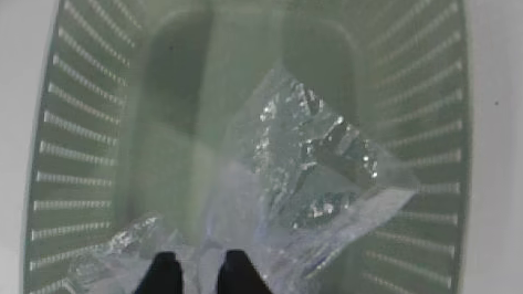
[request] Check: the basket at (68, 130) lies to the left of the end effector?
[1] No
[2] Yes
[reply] 2
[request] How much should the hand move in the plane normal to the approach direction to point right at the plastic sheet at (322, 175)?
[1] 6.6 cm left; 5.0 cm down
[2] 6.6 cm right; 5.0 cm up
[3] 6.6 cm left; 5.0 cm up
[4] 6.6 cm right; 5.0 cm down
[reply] 4
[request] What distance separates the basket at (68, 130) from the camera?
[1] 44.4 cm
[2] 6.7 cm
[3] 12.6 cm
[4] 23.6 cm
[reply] 4
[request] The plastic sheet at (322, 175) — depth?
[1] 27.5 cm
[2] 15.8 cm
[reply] 1
